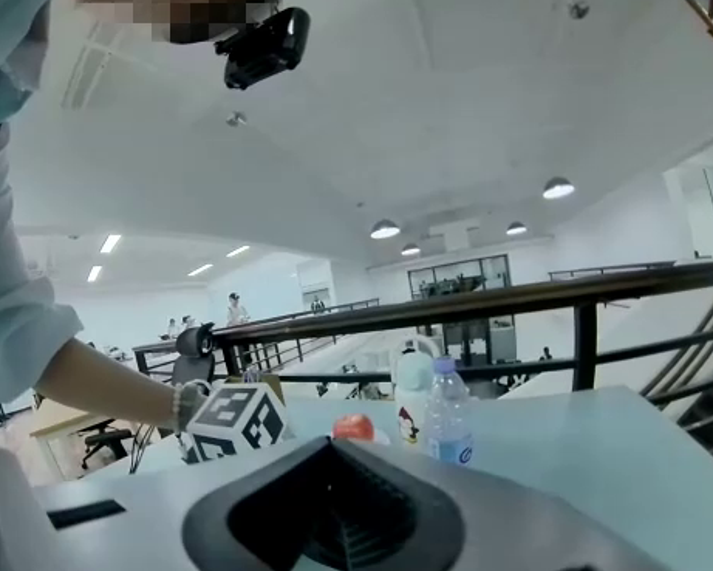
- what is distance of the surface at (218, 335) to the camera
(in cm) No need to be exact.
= 96
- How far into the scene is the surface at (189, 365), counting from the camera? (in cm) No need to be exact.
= 88
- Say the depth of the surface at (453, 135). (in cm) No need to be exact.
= 345
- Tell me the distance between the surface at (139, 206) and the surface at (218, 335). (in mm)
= 2178
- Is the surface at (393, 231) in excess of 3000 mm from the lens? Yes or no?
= yes
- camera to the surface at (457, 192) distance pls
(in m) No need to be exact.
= 5.23
